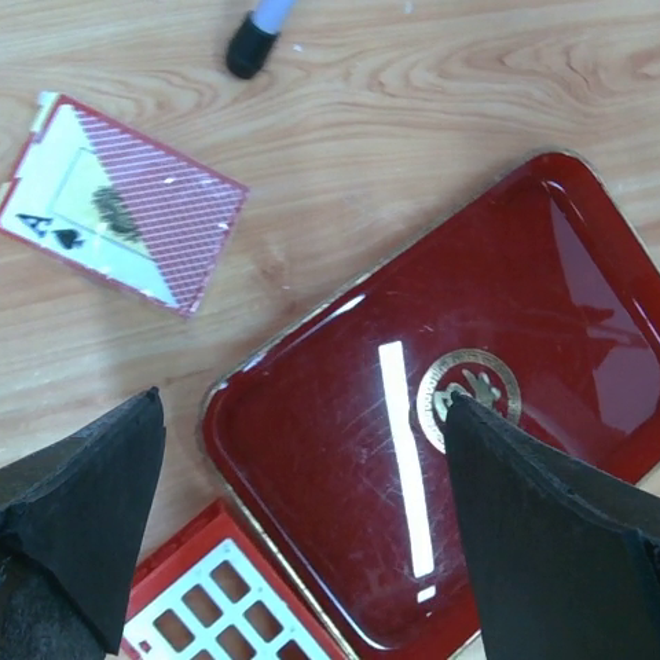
<question>what depth is the glossy red tray at <519, 312> at
In inches, please. Digits only.</question>
<answer>12.0</answer>
<question>Relative to my fingertips, how far to the side is the white grid at <142, 633>? In inches, please.</question>
<answer>left: 2.5</answer>
